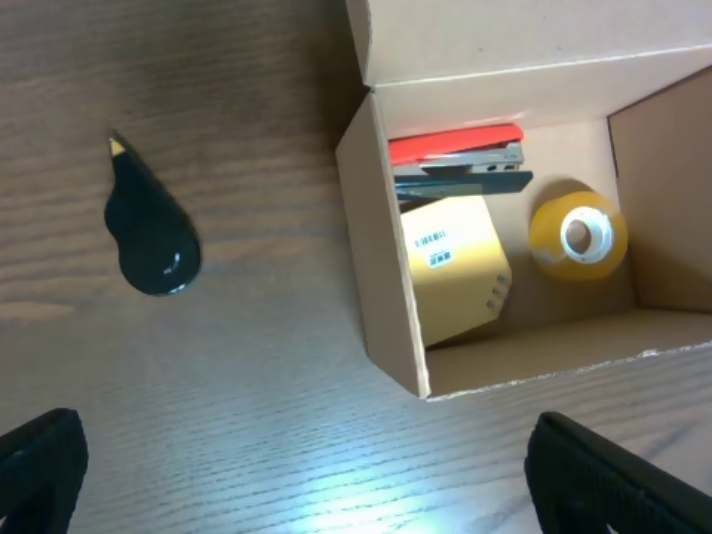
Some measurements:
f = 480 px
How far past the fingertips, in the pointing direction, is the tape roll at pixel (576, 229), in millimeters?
~212 millimeters

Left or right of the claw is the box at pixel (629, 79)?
right

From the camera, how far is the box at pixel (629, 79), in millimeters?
~249 millimeters

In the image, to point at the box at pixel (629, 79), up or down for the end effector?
up

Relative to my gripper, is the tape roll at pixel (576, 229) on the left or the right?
right

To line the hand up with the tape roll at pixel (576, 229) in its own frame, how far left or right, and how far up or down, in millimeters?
right 173 millimeters and down 39 millimeters

